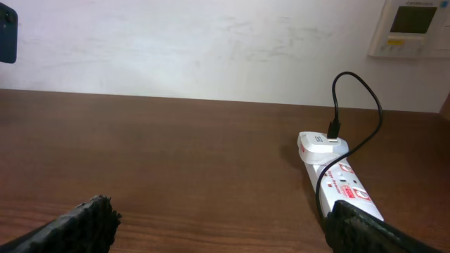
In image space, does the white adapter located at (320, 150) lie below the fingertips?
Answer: No.
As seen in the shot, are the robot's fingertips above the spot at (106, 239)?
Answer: Yes.
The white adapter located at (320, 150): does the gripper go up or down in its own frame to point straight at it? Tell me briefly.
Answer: You'd move down.
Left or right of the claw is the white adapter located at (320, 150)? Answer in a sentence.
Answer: Relative to the gripper, the white adapter located at (320, 150) is on the right.
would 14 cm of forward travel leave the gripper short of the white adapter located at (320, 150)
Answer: yes
